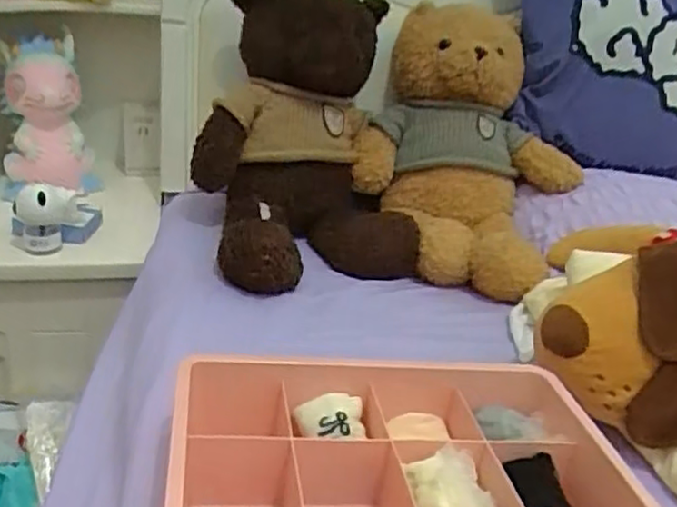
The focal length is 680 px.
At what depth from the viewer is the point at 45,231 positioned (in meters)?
0.831

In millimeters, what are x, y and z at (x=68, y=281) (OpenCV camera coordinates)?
(-344, 35, 851)

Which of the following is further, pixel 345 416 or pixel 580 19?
pixel 580 19

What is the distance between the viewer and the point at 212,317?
79.8 cm

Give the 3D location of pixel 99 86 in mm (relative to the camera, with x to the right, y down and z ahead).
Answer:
(-399, -279, 1120)

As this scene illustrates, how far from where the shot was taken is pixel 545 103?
98.9cm

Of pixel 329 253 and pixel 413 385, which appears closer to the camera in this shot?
pixel 413 385

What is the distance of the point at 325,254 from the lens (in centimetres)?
85.3

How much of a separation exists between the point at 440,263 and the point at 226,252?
25.4 centimetres

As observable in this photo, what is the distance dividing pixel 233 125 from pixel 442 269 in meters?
0.308

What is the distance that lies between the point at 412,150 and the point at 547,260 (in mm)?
225

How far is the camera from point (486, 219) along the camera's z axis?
3.031 ft

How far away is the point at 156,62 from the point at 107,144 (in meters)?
0.185

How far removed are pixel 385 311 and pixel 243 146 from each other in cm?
27.4

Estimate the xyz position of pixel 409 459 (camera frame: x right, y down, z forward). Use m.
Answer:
(0.049, 0.143, 0.476)

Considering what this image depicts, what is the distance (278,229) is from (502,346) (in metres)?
0.273

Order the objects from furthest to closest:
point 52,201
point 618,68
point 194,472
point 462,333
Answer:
point 618,68
point 52,201
point 462,333
point 194,472

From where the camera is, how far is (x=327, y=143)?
884 millimetres

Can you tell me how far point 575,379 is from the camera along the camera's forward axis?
571 mm

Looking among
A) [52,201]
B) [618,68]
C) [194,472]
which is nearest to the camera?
[194,472]

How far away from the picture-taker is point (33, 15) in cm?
96.5

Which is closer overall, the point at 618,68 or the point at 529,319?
the point at 529,319

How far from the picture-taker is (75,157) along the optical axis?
100.8 centimetres
